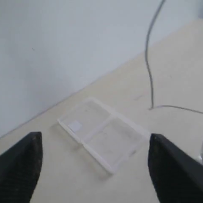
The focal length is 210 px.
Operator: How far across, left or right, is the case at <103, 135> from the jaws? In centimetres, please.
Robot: 1.5 to the right
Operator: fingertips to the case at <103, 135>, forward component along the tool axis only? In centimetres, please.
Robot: 29.6
